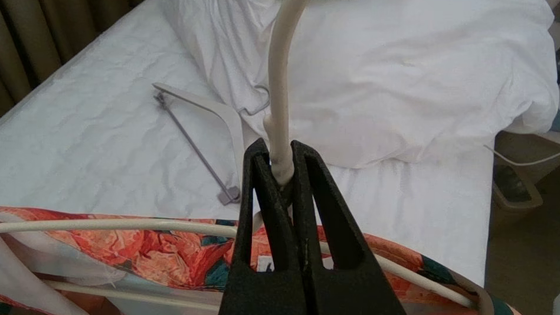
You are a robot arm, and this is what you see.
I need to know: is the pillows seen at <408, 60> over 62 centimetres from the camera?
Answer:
Yep.
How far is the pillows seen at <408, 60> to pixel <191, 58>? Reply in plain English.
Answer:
The direct distance between the pillows seen at <408, 60> and pixel <191, 58> works out to 60.7 centimetres.
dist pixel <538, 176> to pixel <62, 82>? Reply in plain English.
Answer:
Going straight from pixel <538, 176> to pixel <62, 82> covers 162.8 centimetres.
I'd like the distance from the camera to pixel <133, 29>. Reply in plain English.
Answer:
In this image, the depth of pixel <133, 29> is roughly 116.7 centimetres.
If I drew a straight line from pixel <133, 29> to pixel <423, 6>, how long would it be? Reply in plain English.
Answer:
The distance separating pixel <133, 29> and pixel <423, 6> is roughly 83.3 centimetres.
